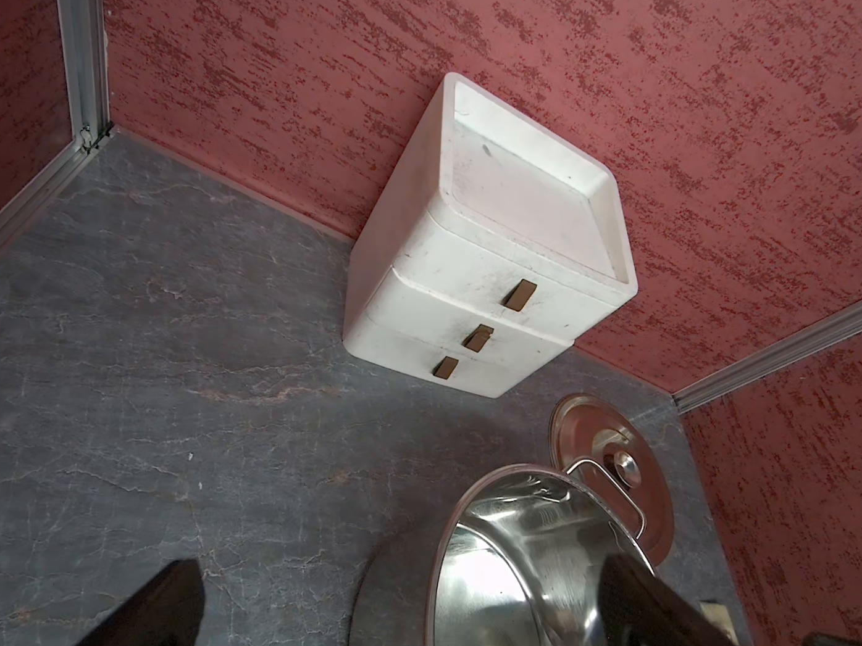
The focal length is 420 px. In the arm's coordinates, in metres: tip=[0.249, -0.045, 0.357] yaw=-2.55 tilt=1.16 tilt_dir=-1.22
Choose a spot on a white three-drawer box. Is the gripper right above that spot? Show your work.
White three-drawer box: pixel (489, 265)
Spot straight below the gripper: (206, 640)
Offset right in the image ≈ 0.173 m
Offset up in the image ≈ 0.296 m
Image right, in the arm's axes = (cos(yaw), sin(yaw)) = (cos(-2.55), sin(-2.55)) = (-0.830, -0.558)
Image up, in the arm's axes = (-sin(yaw), cos(yaw)) = (0.558, -0.830)
Move = offset right × image right + offset up × image up = 0.173 × (-0.830, -0.558) + 0.296 × (0.558, -0.830) = (0.022, -0.342) m
Goal = tip + move = (0.249, -0.045) + (0.022, -0.342) = (0.271, -0.387) m
Distance to move = √(0.022² + (-0.342)²) = 0.343 m
Lined up (within 0.02 m)? 0.343 ≥ 0.02, so no
